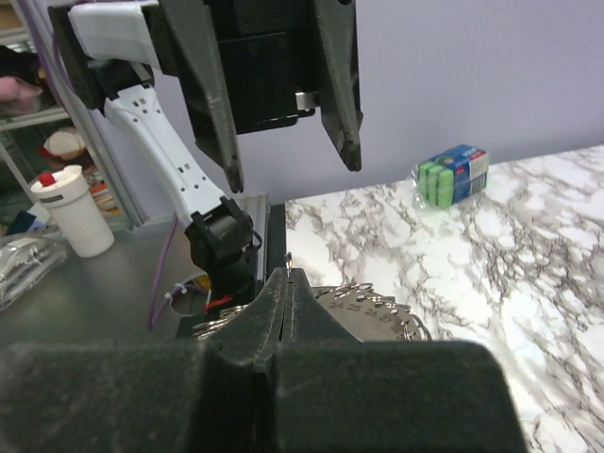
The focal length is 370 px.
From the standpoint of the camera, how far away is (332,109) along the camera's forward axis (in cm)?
16.4

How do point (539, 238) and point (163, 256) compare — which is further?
point (163, 256)

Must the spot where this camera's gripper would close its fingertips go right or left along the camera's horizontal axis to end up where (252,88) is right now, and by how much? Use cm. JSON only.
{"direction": "left", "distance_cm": 2.2}

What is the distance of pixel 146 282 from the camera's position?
2.113 ft

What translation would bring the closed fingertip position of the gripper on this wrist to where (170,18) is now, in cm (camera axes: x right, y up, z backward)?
(-5.2, 11.0, -0.9)

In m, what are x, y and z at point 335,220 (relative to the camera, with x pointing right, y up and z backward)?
(0.059, 0.016, -0.710)

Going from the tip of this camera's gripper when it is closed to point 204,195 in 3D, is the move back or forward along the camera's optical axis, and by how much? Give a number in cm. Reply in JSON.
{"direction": "forward", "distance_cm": 35.2}

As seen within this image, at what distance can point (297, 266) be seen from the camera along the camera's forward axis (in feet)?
2.02

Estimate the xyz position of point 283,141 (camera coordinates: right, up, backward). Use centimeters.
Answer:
(-4.3, 18.1, -76.7)

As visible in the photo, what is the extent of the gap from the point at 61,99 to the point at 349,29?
0.71m

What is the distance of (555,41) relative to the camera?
2.263ft

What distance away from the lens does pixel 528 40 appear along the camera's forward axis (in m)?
0.69

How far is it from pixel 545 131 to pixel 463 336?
57.8 centimetres

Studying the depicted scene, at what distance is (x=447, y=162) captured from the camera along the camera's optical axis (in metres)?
0.67

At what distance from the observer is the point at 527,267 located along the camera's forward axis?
0.53m

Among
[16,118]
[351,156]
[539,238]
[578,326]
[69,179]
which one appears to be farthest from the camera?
[16,118]

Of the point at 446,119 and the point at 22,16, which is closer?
the point at 22,16

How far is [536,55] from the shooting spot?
0.70 meters

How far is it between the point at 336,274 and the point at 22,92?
2247 millimetres

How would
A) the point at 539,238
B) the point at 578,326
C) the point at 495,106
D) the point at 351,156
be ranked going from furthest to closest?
the point at 495,106 > the point at 539,238 > the point at 578,326 > the point at 351,156

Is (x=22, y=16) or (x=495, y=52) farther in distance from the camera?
(x=495, y=52)

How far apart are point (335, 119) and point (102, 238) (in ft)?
2.36

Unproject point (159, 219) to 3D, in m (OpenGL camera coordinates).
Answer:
(-0.324, 0.020, -0.823)

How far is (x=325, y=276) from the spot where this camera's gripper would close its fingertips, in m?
0.44

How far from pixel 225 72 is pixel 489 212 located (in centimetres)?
58.7

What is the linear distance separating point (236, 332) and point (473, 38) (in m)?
0.78

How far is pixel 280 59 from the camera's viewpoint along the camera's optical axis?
0.20 metres
